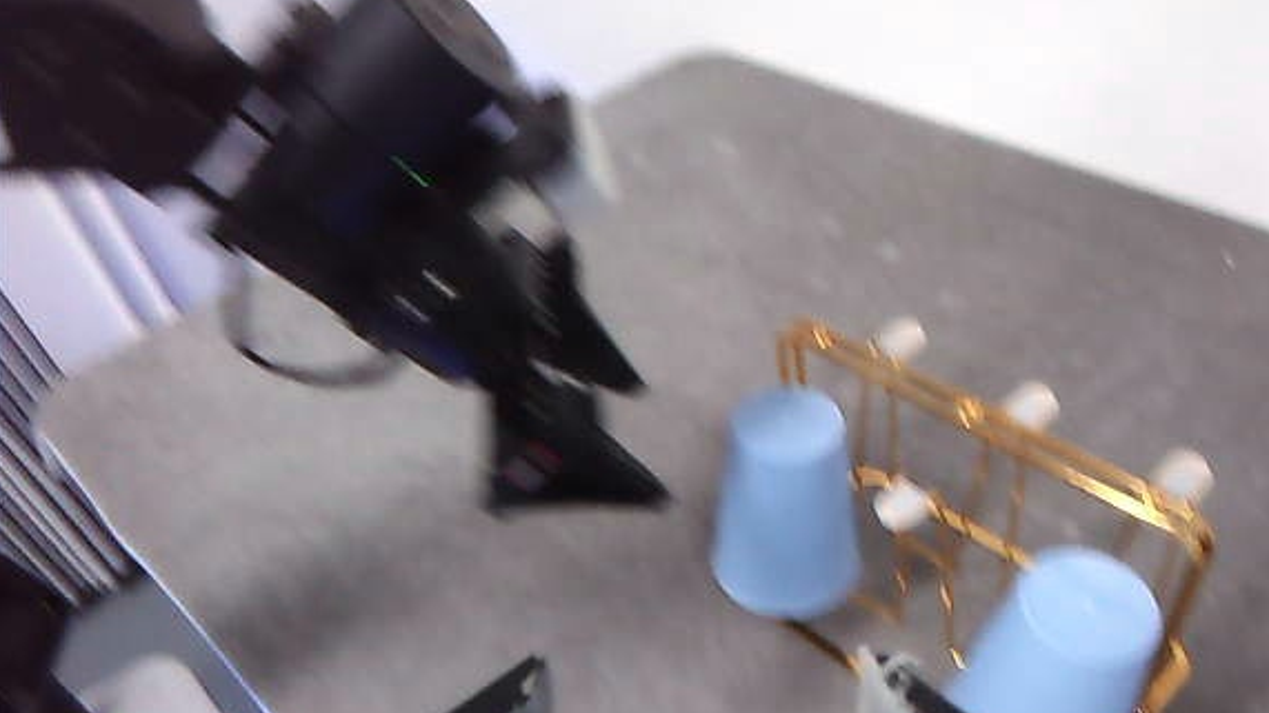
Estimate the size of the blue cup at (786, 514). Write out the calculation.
Physical size: about 12.3 cm
Edge pixels: (786, 389), (786, 618)
Size in the image = 618 - 389 = 229 px
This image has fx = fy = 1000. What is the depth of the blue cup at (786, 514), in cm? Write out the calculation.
Distance = focal length * physical size / size in the image = 1000 * 12.3 / 229 = 53.7 cm
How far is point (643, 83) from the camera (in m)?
1.06
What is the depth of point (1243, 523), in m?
0.61
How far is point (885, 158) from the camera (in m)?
0.92
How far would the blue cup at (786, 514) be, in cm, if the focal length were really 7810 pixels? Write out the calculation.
Distance = focal length * physical size / size in the image = 7810 * 12.3 / 229 = 419.5 cm
